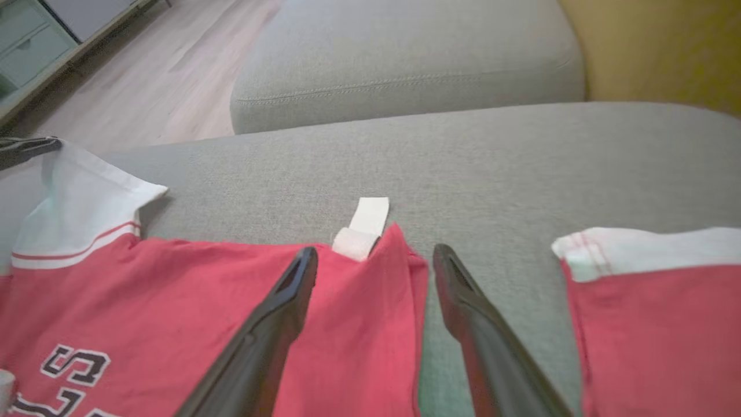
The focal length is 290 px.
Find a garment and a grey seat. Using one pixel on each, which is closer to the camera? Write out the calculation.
Garment: at (127, 307), depth: about 19.9 cm
Grey seat: at (356, 59), depth: about 40.4 cm
Compare the depths: 19.9 < 40.4
Answer: garment
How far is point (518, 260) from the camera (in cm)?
17.3
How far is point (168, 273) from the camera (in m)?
0.204
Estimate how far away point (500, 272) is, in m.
0.171
